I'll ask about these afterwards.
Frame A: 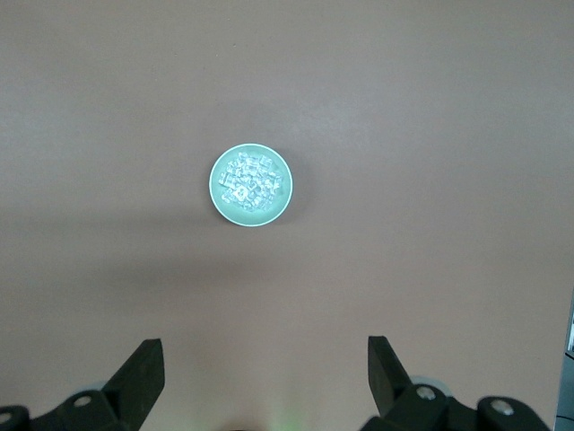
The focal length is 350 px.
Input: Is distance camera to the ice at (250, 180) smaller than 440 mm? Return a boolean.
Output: false
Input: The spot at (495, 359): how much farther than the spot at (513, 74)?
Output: 95 mm, approximately.
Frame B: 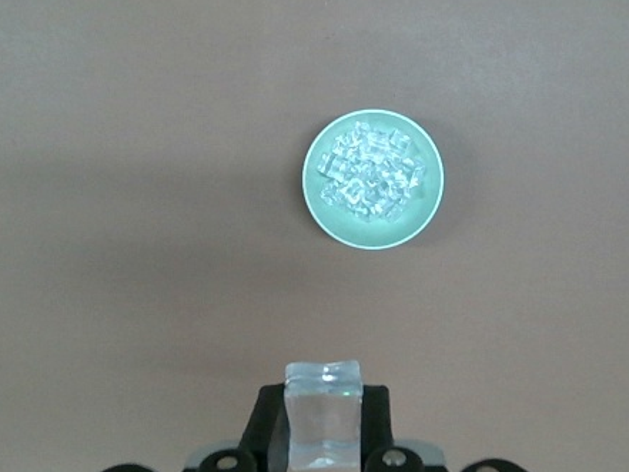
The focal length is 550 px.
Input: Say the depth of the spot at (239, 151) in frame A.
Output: 571 mm.
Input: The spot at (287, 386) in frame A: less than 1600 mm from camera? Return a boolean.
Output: true
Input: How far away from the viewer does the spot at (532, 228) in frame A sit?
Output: About 659 mm from the camera.
